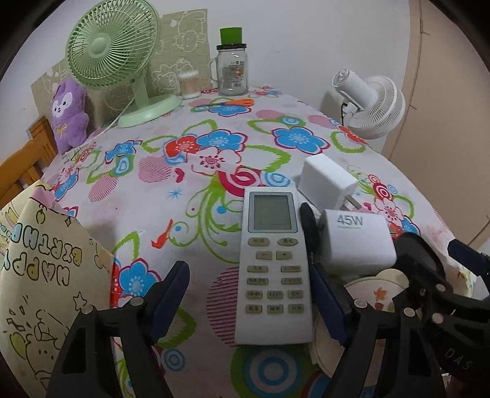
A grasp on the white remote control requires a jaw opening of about four centimetres.
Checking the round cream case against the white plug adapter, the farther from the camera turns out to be the white plug adapter.
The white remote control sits eleven centimetres from the camera.
